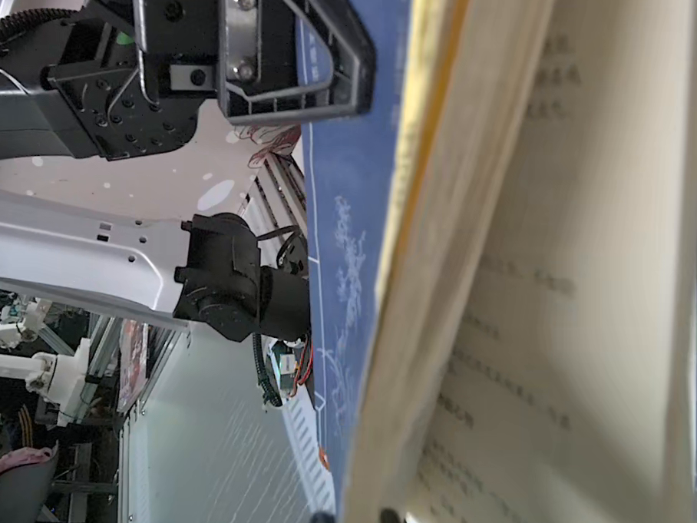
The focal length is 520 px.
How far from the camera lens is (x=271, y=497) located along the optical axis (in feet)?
1.676

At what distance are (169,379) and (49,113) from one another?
2.068 feet

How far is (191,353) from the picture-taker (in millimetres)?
793

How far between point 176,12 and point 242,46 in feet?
0.092

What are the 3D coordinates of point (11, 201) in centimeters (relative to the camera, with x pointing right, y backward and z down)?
(-25.3, -39.0, -4.3)

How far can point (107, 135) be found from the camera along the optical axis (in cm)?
28.8

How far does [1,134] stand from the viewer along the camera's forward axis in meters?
0.288

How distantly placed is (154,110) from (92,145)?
4.6cm

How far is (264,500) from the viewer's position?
518mm

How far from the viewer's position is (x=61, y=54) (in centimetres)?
27.4

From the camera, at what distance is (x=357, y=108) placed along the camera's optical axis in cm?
12.4

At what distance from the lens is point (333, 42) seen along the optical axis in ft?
0.429

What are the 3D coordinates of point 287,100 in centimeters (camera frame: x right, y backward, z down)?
(-1.9, -15.8, -4.7)

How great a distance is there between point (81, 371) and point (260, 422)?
932 millimetres

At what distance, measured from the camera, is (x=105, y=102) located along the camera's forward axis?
27.3 centimetres

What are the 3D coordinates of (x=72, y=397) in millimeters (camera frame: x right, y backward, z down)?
(-679, -1299, 310)
